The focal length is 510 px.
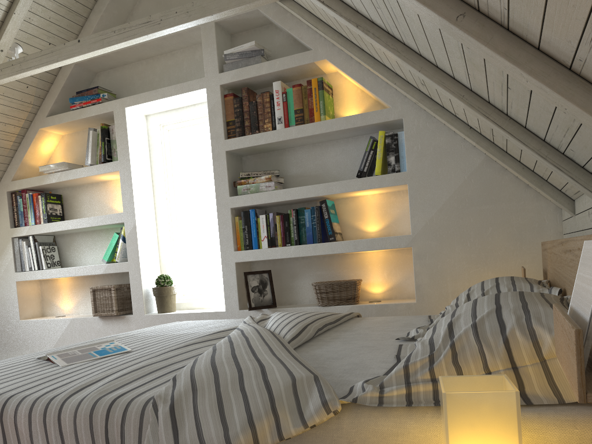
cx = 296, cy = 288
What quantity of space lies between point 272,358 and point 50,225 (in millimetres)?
3013

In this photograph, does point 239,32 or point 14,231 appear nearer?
point 239,32

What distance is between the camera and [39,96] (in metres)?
3.43

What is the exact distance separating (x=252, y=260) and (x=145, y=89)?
1454mm

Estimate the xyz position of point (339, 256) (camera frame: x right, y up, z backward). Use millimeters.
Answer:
(255, 182, -2970)

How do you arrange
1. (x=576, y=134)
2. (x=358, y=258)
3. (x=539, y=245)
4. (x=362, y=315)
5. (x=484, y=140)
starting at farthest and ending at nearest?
(x=358, y=258), (x=362, y=315), (x=539, y=245), (x=484, y=140), (x=576, y=134)

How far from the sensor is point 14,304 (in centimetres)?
373

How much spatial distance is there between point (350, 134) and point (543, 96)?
2002 millimetres

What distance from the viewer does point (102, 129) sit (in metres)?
3.28

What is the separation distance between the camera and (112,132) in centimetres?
330

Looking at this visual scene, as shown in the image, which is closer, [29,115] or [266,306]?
[266,306]

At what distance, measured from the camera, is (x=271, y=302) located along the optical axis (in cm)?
297

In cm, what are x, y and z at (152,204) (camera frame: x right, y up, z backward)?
(-97, 56, -342)

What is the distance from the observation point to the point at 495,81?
119 centimetres

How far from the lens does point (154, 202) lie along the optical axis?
3438 millimetres

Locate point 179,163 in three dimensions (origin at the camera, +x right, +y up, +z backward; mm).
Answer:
(-808, 862, -3528)

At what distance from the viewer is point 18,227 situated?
12.0ft

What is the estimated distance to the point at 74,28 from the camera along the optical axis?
3.27 metres

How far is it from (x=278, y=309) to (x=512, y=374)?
213cm

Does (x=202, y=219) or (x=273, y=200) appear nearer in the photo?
(x=273, y=200)

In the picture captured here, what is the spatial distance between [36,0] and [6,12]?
0.63ft

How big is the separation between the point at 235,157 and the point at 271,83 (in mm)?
480

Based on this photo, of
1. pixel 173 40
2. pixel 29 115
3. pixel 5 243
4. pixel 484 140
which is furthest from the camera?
pixel 5 243
